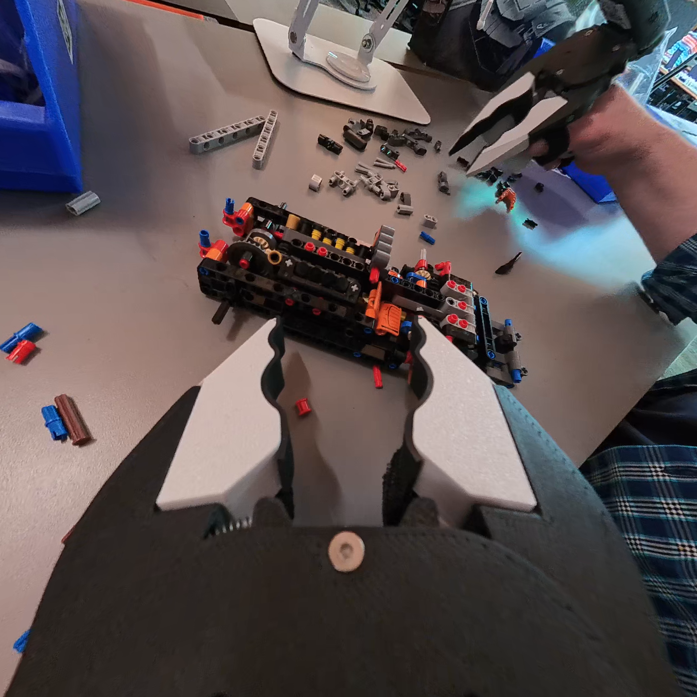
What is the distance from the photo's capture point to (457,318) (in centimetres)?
18.0

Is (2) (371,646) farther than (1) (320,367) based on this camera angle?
No

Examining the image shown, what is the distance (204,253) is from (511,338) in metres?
0.21

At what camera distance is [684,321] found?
1.295 feet

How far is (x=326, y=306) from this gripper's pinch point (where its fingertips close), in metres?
0.02

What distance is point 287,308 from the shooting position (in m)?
0.17

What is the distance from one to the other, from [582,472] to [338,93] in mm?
473

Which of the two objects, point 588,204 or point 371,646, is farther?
point 588,204

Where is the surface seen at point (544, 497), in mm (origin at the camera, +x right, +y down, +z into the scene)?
(41, 31, 61)

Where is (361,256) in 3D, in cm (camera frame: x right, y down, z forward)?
(0.8, -6.0, 19.2)

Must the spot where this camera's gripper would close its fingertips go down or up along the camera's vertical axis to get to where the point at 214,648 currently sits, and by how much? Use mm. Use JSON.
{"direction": "down", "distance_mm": 56}

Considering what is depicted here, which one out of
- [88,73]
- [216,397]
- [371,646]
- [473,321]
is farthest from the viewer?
[88,73]

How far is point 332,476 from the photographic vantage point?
0.15 meters

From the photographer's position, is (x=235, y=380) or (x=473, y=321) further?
(x=473, y=321)

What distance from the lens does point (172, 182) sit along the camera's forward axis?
209 mm

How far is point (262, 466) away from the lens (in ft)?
0.22

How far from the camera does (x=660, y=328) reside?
1.200 feet

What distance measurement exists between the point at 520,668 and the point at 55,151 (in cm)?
23.5

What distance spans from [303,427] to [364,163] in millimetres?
276

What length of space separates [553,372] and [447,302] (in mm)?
142

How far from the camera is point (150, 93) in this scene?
244 millimetres

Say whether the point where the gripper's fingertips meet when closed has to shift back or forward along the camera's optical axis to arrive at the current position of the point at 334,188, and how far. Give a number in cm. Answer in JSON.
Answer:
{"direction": "forward", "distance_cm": 12.0}

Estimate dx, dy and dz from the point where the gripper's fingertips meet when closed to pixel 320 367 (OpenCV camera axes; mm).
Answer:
(-18, 27, 29)

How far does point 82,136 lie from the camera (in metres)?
0.20

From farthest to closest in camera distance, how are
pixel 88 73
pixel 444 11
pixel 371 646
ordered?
pixel 444 11 → pixel 88 73 → pixel 371 646

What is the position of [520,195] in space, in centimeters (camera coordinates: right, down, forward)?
(24.3, -21.5, 41.2)

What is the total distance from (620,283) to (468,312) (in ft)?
1.16
